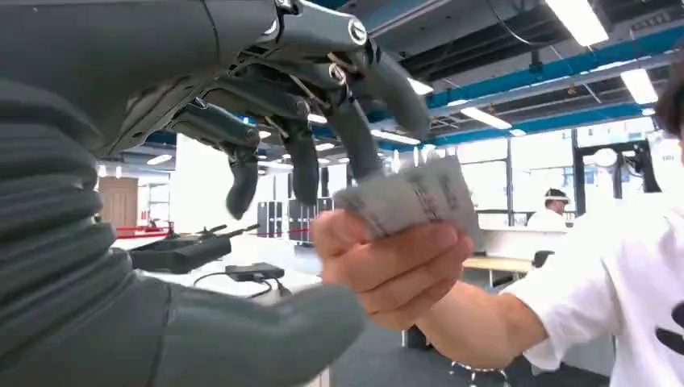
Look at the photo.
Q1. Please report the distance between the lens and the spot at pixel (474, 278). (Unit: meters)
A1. 2.5 m.

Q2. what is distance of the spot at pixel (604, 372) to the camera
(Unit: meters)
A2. 2.2 m.

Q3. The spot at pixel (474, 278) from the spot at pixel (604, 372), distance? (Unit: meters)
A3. 1.0 m.

